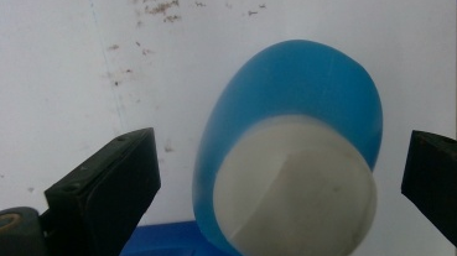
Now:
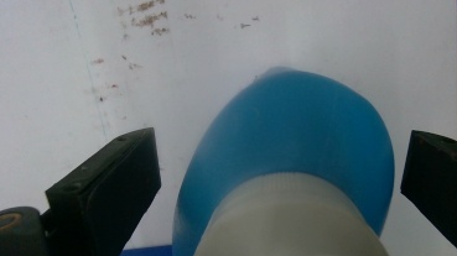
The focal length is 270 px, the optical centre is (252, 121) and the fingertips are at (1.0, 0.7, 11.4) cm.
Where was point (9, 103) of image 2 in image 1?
[30, 87]
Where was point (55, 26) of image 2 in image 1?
[73, 14]
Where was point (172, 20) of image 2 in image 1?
[184, 8]
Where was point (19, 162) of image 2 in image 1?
[40, 143]
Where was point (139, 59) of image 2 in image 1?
[152, 45]
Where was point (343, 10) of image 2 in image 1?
out of view
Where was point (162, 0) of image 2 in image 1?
out of view
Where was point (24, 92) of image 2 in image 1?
[44, 76]
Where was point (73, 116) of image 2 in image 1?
[90, 100]
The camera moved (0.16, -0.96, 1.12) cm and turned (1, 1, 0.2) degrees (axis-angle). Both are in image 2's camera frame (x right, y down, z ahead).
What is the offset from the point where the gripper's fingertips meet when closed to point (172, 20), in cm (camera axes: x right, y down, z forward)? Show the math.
Match in image 1: (184, 8)
Lens distortion: small
Without the rotation = (184, 8) rotated by (-1, -1, -0.2) degrees = (179, 13)
Parallax in x = 179 - 172 = 7 px, too small to triangulate
Depth by eye ≈ 19.6 cm
Right of the camera = (x - centre x) * depth / focal length = (172 - 252) * 19.6 / 270 = -5.8 cm
Down from the camera = (y - centre y) * depth / focal length = (20 - 121) * 19.6 / 270 = -7.3 cm
From the fingertips = (right, down, depth) - fingertips = (-5.8, -7.3, 19.6) - (1.0, 0.7, 11.4) = (-6.8, -8.0, 8.2) cm
Would the fingertips close on that exact spot? no
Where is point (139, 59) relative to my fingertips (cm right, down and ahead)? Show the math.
Match in image 1: (152, 45)
Lens distortion: small
Without the rotation = (152, 45) rotated by (-1, -1, -0.2) degrees = (147, 50)
Parallax in y = 50 - 59 = -9 px, too small to triangulate
Depth by eye ≈ 20.0 cm
Right of the camera = (x - centre x) * depth / focal length = (139 - 252) * 20.0 / 270 = -8.4 cm
Down from the camera = (y - centre y) * depth / focal length = (59 - 121) * 20.0 / 270 = -4.6 cm
From the fingertips = (right, down, depth) - fingertips = (-8.4, -4.6, 20.0) - (1.0, 0.7, 11.4) = (-9.4, -5.3, 8.6) cm
Would the fingertips close on that exact spot? no
